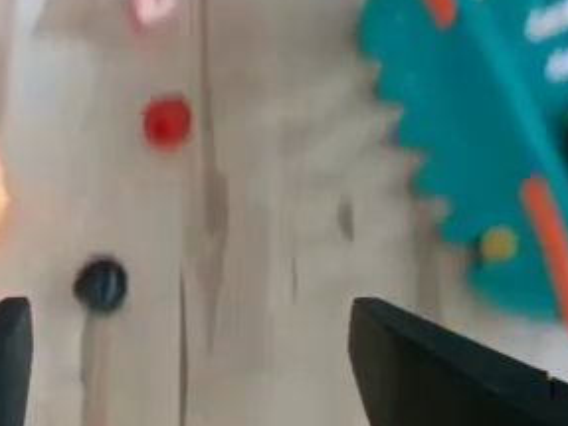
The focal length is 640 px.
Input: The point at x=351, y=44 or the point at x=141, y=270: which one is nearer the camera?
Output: point at x=141, y=270
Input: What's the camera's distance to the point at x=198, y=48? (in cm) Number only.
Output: 33.7
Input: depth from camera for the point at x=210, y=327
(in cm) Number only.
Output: 30.1
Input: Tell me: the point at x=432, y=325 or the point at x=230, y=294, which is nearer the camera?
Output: point at x=432, y=325
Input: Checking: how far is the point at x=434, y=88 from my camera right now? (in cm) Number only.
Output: 30.3
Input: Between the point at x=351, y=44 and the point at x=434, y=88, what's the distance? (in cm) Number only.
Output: 8.1
